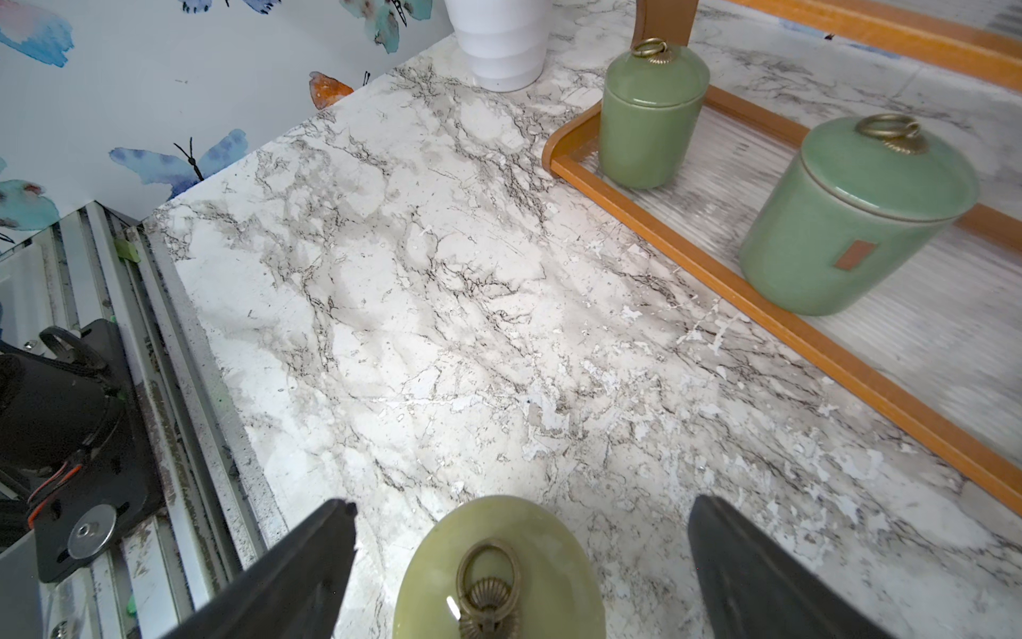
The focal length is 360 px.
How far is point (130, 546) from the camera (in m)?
0.236
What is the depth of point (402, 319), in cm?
29.9
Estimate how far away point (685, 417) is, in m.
0.237
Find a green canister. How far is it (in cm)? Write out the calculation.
Location: (874, 187)
Edges: (800, 150), (896, 268)
Size in pixels = sqrt((896 - 800)^2 + (268 - 150)^2) = 152 px
True size: about 8.1 cm
Depth = focal length * true size / size in pixels = 360 * 8.1 / 152 = 19.2 cm
